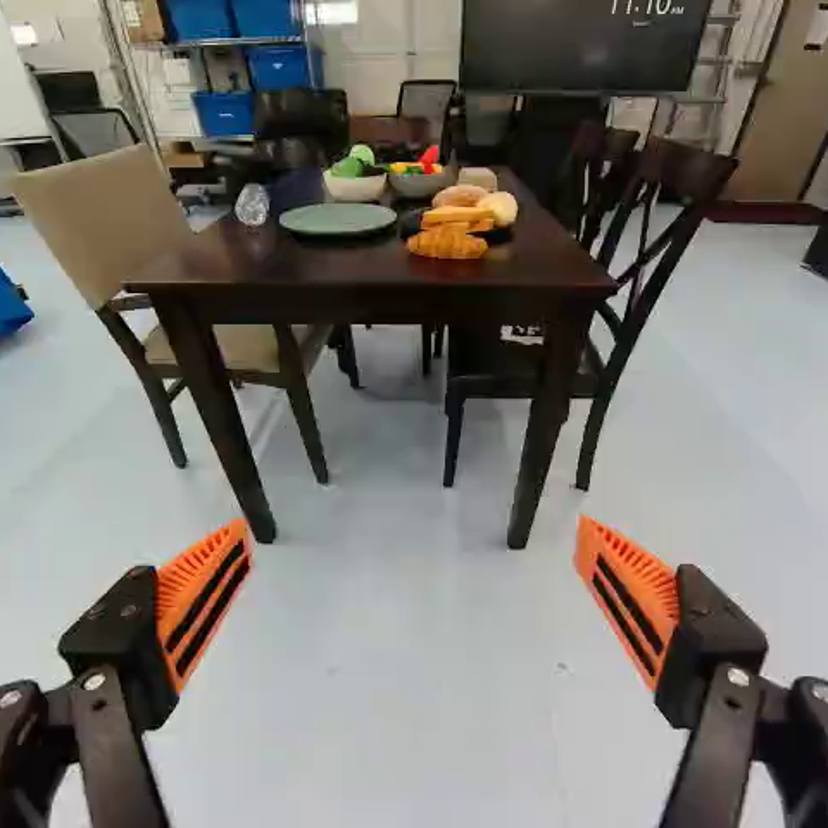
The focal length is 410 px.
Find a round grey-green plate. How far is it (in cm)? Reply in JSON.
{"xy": [338, 219], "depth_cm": 86.7}
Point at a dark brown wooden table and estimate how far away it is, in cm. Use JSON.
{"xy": [345, 268], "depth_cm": 67.9}
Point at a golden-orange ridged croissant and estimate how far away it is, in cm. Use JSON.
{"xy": [444, 245], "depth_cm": 70.2}
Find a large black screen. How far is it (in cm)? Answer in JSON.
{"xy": [585, 49], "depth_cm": 298.4}
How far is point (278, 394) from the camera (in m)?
1.595
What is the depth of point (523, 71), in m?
3.085
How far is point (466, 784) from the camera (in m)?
0.728
